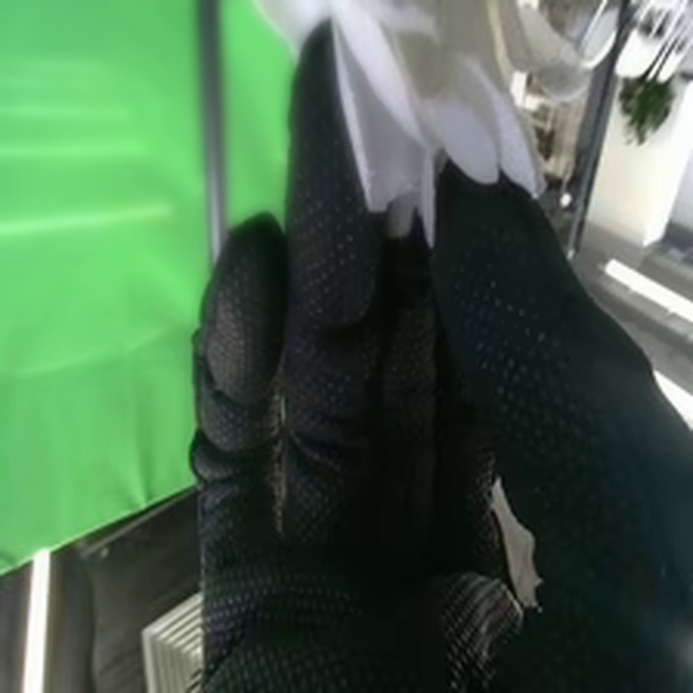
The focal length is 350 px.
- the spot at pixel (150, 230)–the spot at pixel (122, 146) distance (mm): 148
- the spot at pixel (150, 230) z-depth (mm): 1042
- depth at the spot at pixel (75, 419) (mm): 1076
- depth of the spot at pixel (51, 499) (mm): 1097
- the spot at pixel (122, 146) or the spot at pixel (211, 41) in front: spot at pixel (211, 41)
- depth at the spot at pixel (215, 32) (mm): 294
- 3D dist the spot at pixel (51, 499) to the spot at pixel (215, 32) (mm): 1233
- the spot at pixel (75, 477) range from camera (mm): 1123
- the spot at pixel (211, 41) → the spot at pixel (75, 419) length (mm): 1107
